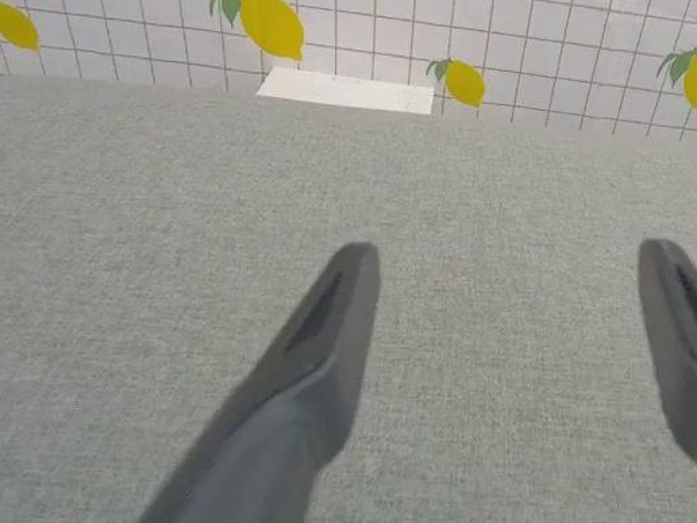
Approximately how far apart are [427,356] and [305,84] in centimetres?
70.7

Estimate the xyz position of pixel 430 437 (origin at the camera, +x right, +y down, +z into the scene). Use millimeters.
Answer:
(25, 53, 203)

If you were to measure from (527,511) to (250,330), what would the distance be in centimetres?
11.1

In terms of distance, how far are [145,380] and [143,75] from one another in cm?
81.5

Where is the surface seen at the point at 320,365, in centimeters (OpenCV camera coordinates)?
(-0.3, 1.3, 8.5)

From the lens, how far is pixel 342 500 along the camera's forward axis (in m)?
0.189

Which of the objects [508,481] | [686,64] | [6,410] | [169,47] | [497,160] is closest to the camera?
[508,481]

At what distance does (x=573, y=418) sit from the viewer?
206 millimetres

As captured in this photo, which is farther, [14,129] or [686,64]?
[686,64]

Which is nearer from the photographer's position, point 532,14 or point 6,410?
point 6,410

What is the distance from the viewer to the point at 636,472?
0.623 feet

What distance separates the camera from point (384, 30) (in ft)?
2.764

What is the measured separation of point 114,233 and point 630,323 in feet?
0.678

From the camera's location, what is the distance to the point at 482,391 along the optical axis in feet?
0.704

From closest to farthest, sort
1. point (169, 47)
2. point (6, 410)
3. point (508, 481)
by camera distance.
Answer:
point (508, 481) < point (6, 410) < point (169, 47)

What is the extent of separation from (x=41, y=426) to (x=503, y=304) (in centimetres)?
15.4

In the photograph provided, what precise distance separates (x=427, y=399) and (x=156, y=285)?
0.362 ft

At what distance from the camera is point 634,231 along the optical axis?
0.932 feet

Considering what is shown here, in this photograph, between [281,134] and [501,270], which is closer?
[501,270]

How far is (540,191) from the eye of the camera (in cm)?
31.1

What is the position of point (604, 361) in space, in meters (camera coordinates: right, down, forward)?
(0.090, 0.036, 0.222)

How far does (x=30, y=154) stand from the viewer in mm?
335

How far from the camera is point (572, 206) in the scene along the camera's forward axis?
30.1 centimetres
